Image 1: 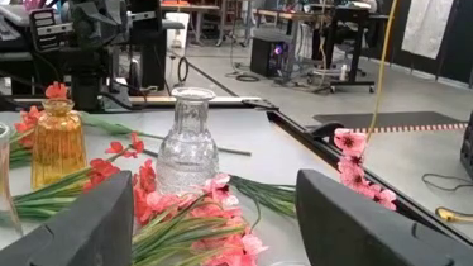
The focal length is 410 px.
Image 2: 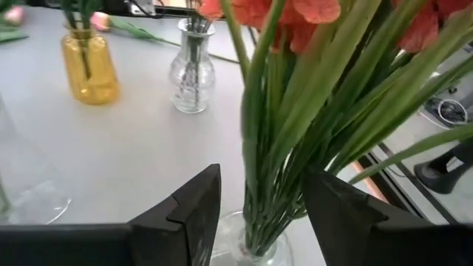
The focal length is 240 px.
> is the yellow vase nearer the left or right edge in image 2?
Left.
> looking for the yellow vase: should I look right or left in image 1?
Left.
